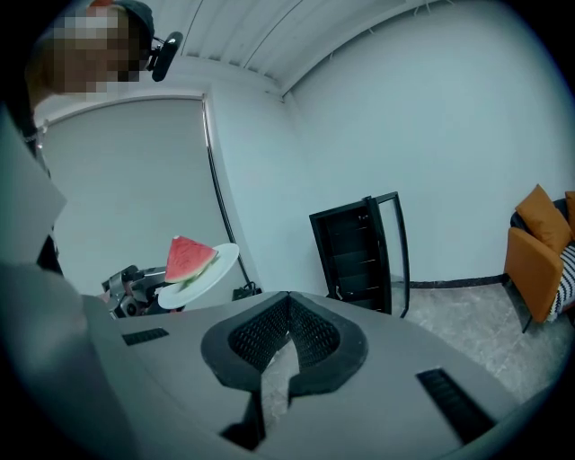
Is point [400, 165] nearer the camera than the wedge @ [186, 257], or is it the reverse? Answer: wedge @ [186, 257]
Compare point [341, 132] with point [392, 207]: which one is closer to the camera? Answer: point [392, 207]
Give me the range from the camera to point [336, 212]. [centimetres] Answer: 77.6
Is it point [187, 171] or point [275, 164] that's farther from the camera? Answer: point [275, 164]
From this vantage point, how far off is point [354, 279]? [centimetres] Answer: 104.3
